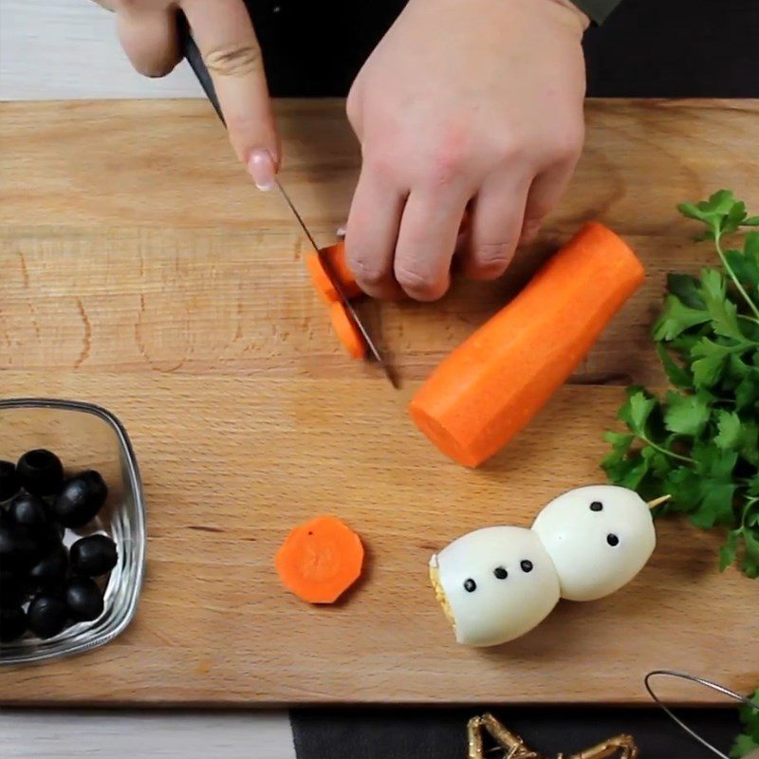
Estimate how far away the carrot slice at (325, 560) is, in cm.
62.9
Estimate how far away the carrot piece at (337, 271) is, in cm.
64.8
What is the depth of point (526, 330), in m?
0.639
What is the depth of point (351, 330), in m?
0.646
